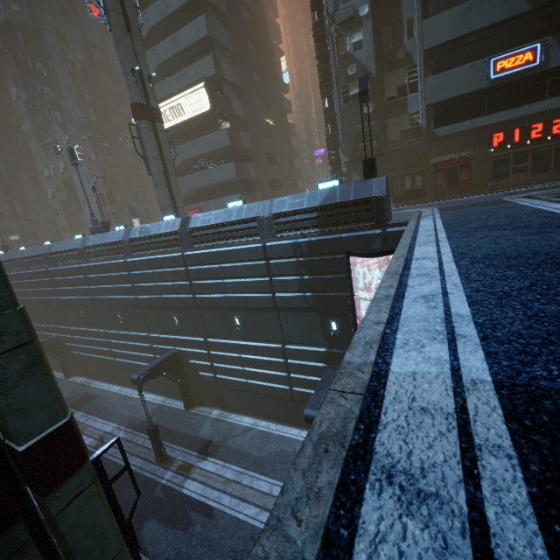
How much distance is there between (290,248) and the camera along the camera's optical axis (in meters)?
14.1

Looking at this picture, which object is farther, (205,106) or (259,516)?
(205,106)

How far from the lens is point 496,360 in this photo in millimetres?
2248

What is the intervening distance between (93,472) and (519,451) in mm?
7904

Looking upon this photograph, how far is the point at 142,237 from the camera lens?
19656 mm

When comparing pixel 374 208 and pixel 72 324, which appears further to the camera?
pixel 72 324

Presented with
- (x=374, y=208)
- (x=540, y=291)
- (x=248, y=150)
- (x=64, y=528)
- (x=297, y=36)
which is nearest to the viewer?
(x=540, y=291)

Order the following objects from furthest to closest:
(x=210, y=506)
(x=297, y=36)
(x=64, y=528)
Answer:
(x=297, y=36) → (x=210, y=506) → (x=64, y=528)

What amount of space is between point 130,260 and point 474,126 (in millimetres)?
24027

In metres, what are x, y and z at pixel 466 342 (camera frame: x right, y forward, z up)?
(1.70, 2.55, -0.57)

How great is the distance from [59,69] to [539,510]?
56.5 meters

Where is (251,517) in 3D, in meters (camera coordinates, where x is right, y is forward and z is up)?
(-1.33, 13.10, -11.12)

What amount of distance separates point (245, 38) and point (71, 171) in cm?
3260

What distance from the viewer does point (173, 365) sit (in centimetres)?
2025

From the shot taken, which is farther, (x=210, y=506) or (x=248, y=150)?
(x=248, y=150)

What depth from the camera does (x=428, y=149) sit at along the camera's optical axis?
20703 mm

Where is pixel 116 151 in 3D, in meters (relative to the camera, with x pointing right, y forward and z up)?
(-26.65, 45.72, 20.93)

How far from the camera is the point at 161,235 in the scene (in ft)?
61.8

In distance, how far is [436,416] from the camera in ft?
5.97

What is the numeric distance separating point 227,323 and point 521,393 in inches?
667

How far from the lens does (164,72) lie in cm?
2880

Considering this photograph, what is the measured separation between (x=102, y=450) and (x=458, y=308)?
26.2 ft

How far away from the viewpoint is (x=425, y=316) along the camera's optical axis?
10.5 ft
